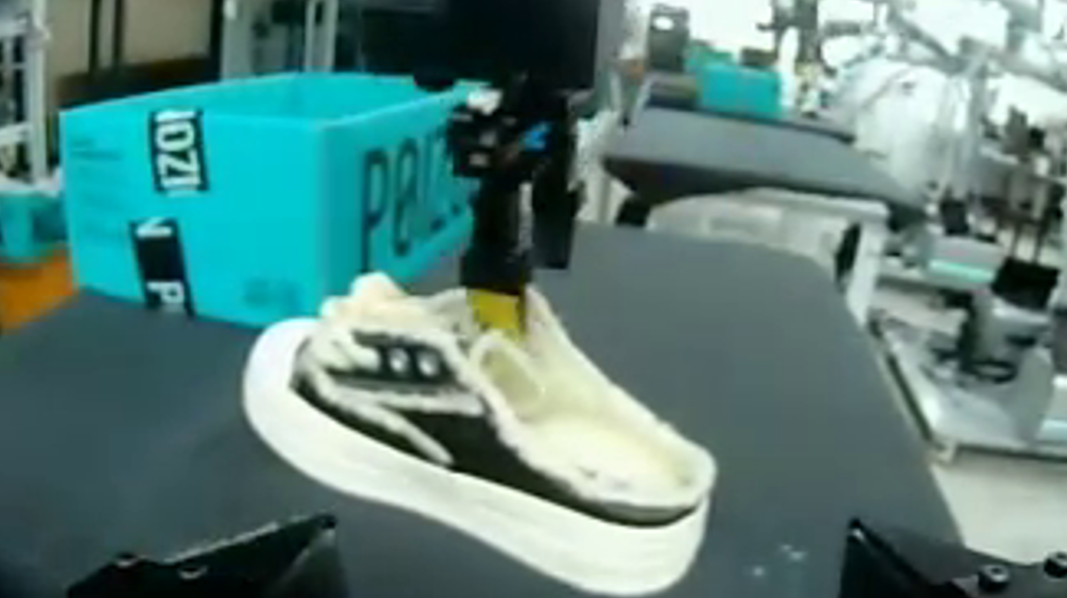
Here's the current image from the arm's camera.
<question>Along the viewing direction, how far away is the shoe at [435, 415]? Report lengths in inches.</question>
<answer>About 11.4 in</answer>
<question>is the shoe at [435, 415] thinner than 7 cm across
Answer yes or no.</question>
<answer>No</answer>
